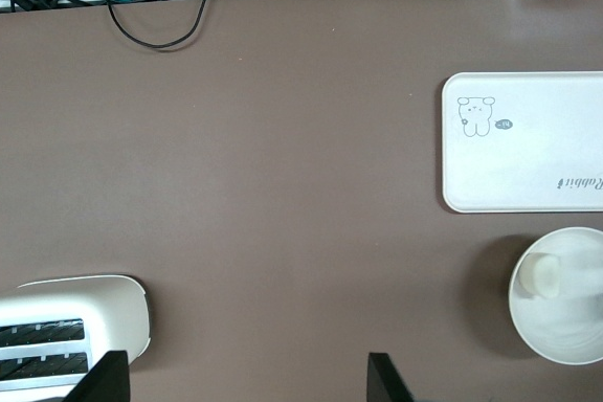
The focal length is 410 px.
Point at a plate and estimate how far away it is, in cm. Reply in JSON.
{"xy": [561, 296], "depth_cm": 64.7}
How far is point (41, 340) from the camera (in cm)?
51.1
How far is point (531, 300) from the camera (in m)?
0.647
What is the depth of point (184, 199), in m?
0.648
